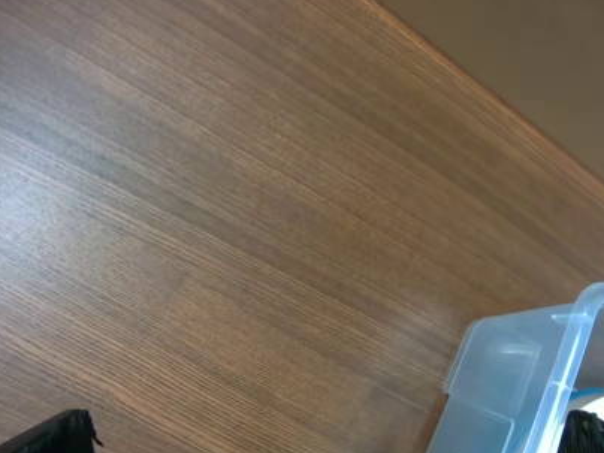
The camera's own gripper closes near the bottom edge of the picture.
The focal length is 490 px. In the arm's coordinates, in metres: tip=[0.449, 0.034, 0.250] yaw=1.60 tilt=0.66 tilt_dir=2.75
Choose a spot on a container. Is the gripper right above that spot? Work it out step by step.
Container: pixel (546, 356)
Spot straight below the gripper: (215, 359)
Gap right in the picture ~ 0.180 m
Gap up in the picture ~ 0.007 m
Picture right, in the arm's axes = (cos(yaw), sin(yaw)) = (cos(1.60), sin(1.60)) = (-0.029, 1.000)
Picture up, in the arm's axes = (-sin(yaw), cos(yaw)) = (-1.000, -0.029)
Move = gap right * picture right + gap up * picture up = 0.180 * (-0.029, 1.000) + 0.007 * (-1.000, -0.029) = (-0.012, 0.180) m
Goal = tip + move = (0.449, 0.034) + (-0.012, 0.180) = (0.437, 0.214) m
Distance to move = sqrt((-0.012)**2 + 0.180**2) = 0.180 m
Lined up (within 0.02 m)? 0.180 >= 0.02, so no
